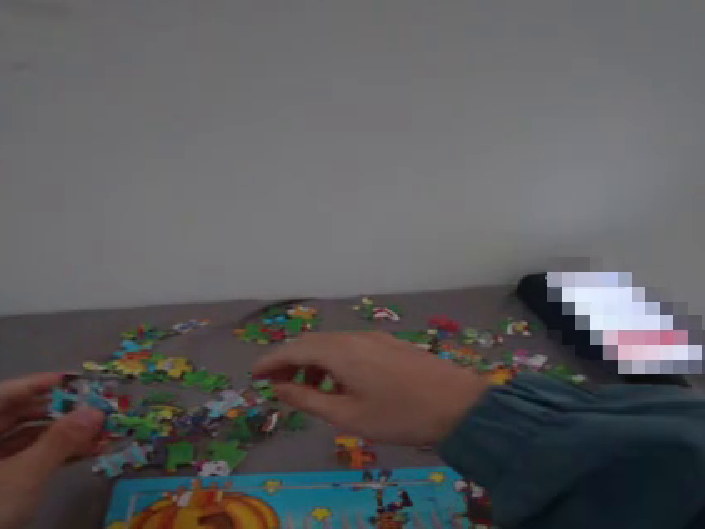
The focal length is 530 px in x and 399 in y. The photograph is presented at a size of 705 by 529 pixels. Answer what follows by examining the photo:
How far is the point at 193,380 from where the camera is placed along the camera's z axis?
401 mm

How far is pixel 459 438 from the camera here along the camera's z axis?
222 millimetres

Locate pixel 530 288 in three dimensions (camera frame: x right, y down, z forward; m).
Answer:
(0.179, 0.034, 0.563)

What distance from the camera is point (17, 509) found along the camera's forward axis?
0.647 feet

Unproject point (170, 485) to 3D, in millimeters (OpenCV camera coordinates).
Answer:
(-116, 183, 300)

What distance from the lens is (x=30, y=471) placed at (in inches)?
8.34

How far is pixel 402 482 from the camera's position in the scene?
317 mm

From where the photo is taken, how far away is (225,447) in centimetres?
33.6

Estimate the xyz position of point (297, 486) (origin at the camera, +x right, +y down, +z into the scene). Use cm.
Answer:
(-3.4, 18.5, 30.6)

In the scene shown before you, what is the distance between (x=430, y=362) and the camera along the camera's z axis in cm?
25.7

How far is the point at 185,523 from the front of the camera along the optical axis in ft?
0.892

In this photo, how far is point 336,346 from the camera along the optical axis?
26.9 centimetres
